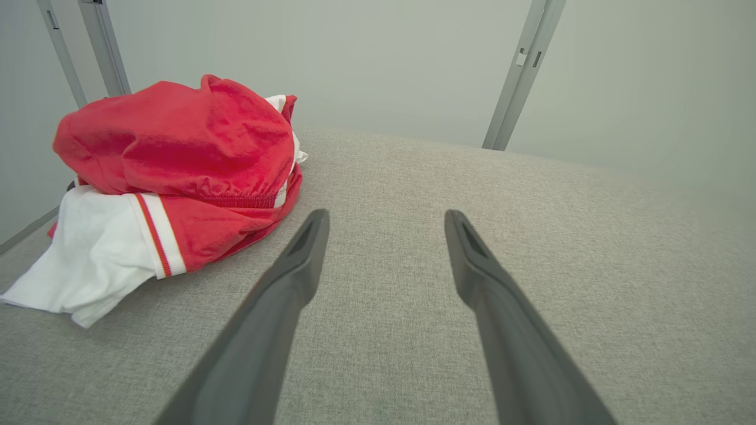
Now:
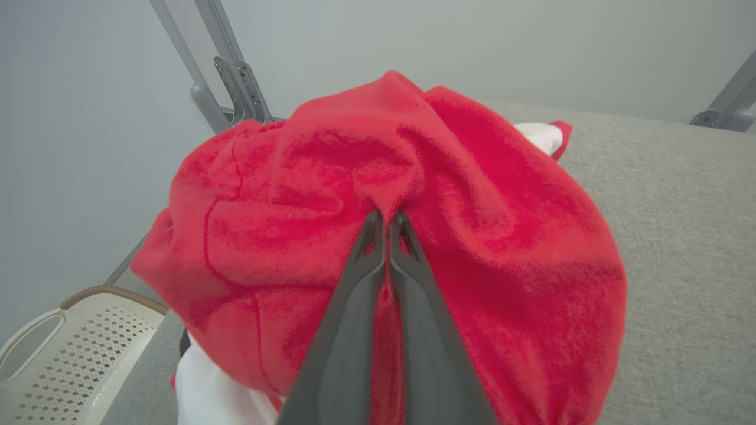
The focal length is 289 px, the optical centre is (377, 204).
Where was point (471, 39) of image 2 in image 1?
[324, 103]
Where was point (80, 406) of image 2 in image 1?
out of view
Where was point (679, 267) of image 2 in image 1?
[373, 179]
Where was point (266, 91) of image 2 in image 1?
hidden
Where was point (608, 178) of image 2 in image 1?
[354, 151]
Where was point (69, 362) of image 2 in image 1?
out of view
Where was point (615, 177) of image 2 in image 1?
[358, 150]
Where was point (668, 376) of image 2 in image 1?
[349, 211]
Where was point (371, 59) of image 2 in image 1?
hidden
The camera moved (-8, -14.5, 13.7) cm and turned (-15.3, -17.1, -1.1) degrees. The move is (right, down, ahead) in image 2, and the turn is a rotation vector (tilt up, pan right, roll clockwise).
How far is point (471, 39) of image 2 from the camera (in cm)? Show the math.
Match in image 1: (324, 103)
Lens distortion: small
Corrected for the turn = (324, 103) rotated by (15.3, 17.1, 1.1) degrees = (413, 6)
Parallax in x = 413 - 471 = -58 px
Pixels from centre = 413 - 377 = 36 px
Depth = (focal length * move right - pixels from centre * move ahead) / parallax = (289 * (-8) - 36 * 13.7) / (-58) = (-2312 - 493.2) / (-58) = -2805.2 / (-58) = 48.4 cm
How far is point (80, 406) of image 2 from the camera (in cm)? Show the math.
Match in image 1: out of view, so can't triangulate
Estimated depth ≈ 38.5 cm
